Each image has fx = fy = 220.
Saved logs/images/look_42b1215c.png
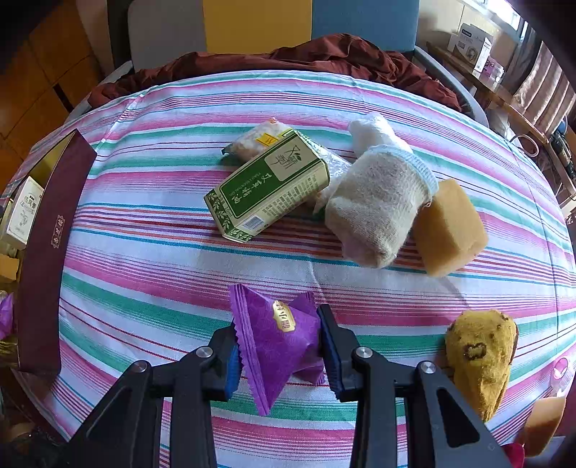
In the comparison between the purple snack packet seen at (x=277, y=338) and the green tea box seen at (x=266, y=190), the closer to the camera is the purple snack packet.
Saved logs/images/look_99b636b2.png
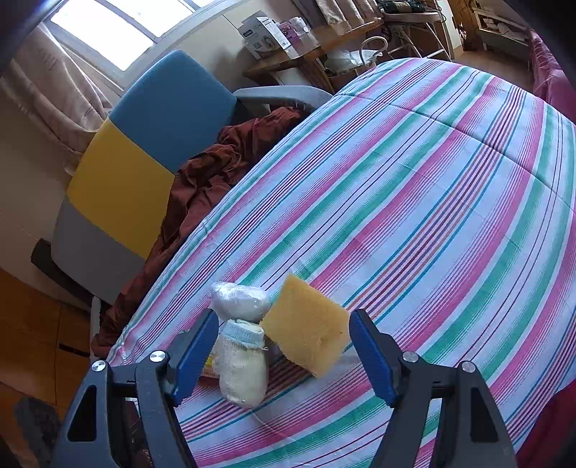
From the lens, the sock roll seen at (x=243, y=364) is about 155 millimetres away.
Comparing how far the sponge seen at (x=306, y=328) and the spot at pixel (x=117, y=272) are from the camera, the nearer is the sponge seen at (x=306, y=328).
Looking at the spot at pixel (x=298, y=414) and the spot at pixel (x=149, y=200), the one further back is the spot at pixel (x=149, y=200).
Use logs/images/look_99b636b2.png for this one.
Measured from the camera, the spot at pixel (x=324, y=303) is 158 millimetres away.
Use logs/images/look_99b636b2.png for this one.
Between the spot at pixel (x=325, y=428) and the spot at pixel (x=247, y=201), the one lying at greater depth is the spot at pixel (x=247, y=201).
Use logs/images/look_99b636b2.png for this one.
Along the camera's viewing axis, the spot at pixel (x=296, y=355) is 149 millimetres out.
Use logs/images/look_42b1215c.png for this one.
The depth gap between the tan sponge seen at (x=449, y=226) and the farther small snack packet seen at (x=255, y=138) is 52 millimetres.
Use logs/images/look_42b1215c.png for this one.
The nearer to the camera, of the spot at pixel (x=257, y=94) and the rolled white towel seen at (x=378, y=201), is the rolled white towel seen at (x=378, y=201).
